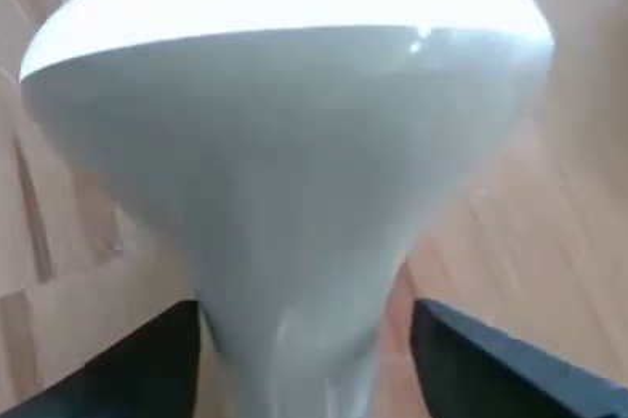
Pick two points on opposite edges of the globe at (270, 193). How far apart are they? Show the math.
Physical span ≈ 6.4 cm
Edge pixels: (22, 85), (406, 253)
Span in pixels = √((406 − 22)² + (253 − 85)²) = 419 px
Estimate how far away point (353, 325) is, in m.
0.086
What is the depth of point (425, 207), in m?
0.080
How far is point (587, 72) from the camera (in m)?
0.138
